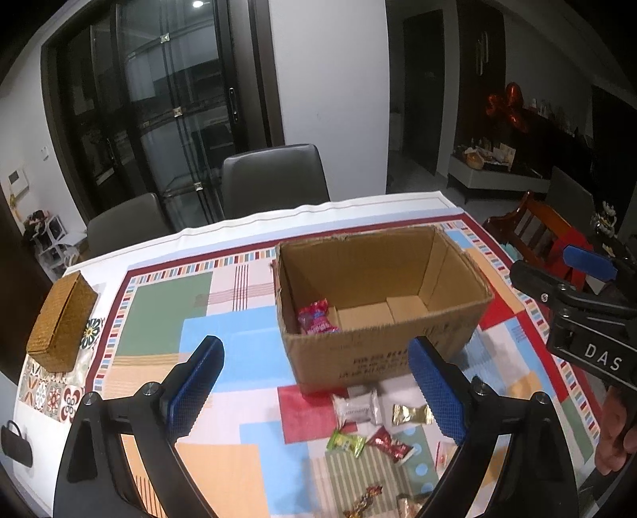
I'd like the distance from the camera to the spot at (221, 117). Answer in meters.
1.108
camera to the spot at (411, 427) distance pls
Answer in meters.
0.258
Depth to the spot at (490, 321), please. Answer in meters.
0.356
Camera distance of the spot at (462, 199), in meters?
2.096
